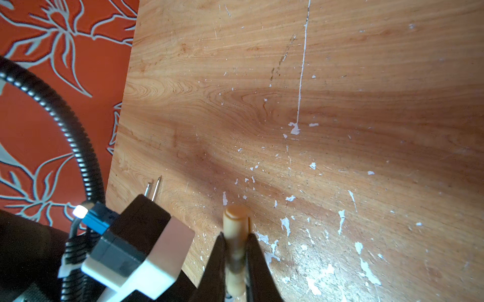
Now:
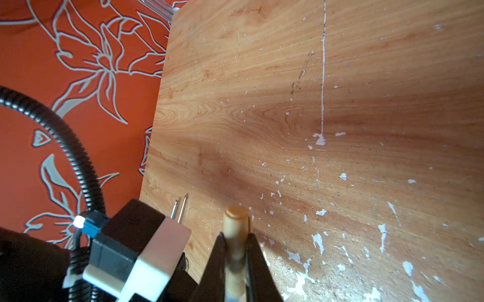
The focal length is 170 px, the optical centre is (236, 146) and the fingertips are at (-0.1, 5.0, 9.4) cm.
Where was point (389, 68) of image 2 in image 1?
[364, 63]
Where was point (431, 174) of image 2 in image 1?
[387, 167]
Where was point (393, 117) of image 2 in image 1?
[362, 112]
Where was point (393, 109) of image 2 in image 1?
[363, 105]
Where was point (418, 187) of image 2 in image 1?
[375, 178]
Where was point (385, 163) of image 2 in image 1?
[350, 155]
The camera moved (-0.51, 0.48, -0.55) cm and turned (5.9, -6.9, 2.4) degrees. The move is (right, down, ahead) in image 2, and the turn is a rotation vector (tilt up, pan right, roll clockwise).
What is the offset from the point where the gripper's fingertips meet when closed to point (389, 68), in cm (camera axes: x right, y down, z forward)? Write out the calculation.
Same point in image 1: (364, 63)
Lens distortion: small
With the camera's turn undone = (364, 63) rotated by (-5.9, 6.9, -2.4) degrees = (388, 71)
Parallax in y = 71 - 68 = 3 px, too small to triangulate
Depth ≈ 16.5 cm
Right of the camera ≈ 14.9 cm
Down from the camera ≈ -7.1 cm
From the fingertips = (right, down, depth) - fingertips = (14.9, -7.1, 16.5) - (-0.1, 5.0, 9.4) = (15.0, -12.1, 7.1) cm
Between the fingers? no
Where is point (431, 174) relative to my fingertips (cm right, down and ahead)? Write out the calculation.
Same point in image 1: (387, 167)
Lens distortion: small
With the camera's turn undone = (387, 167) rotated by (-5.9, 6.9, -2.4) degrees = (433, 181)
Parallax in y = 181 - 174 = 7 px, too small to triangulate
Depth ≈ 13.8 cm
Right of the camera = (x - centre x) · depth / focal length = (431 - 236) · 13.8 / 170 = 15.8 cm
Down from the camera = (y - centre y) · depth / focal length = (174 - 146) · 13.8 / 170 = 2.3 cm
From the fingertips = (right, down, depth) - fingertips = (15.8, 2.3, 13.8) - (-0.1, 5.0, 9.4) = (15.9, -2.7, 4.4) cm
Between the fingers? no
